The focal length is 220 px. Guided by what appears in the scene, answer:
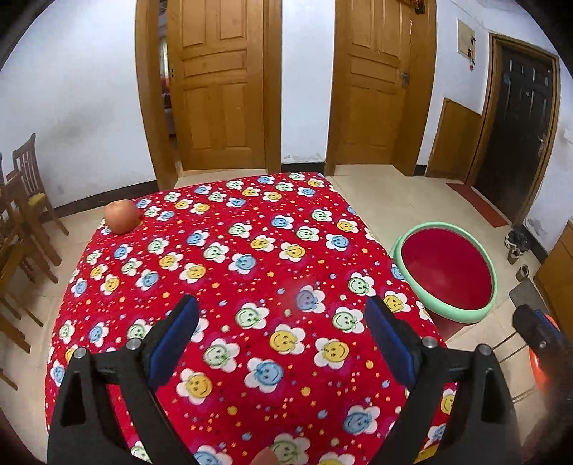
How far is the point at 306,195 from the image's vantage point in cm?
44.5

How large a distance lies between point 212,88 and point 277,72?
0.55 meters

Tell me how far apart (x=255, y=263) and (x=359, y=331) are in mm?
165

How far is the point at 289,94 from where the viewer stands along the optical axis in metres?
1.25

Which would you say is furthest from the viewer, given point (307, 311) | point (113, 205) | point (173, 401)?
point (113, 205)

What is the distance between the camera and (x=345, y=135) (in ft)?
5.73

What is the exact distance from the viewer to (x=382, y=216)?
1.35m

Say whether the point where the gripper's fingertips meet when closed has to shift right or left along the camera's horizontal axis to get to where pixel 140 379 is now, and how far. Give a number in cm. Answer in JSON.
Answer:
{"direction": "left", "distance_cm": 4.5}

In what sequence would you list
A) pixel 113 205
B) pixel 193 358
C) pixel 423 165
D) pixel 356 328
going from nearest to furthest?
pixel 193 358
pixel 356 328
pixel 113 205
pixel 423 165

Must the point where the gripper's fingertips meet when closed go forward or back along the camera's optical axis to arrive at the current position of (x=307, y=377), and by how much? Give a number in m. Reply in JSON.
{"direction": "forward", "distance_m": 0.057}

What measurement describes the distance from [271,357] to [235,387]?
50 millimetres

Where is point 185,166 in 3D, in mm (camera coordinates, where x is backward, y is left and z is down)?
(-1793, 893, -640)

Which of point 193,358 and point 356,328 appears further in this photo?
point 356,328

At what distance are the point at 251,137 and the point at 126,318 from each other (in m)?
1.66

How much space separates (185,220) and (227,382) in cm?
29.5

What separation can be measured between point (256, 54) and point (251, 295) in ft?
5.41

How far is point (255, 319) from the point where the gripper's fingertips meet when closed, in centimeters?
12.7

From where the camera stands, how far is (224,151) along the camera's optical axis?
1699 millimetres

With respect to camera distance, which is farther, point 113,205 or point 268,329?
point 113,205

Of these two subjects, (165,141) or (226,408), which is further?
(165,141)

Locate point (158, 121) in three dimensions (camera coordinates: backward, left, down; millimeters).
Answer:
(-1244, 903, -834)

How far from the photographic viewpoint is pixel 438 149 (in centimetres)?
169.0

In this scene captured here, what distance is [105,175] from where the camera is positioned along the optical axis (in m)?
1.29

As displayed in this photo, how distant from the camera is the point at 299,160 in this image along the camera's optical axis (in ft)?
5.31

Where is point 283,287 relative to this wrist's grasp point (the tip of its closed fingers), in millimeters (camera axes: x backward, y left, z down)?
(-142, 1, 29)

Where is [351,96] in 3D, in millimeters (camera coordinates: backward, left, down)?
(-1493, -558, -1170)

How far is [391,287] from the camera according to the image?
10.59 inches
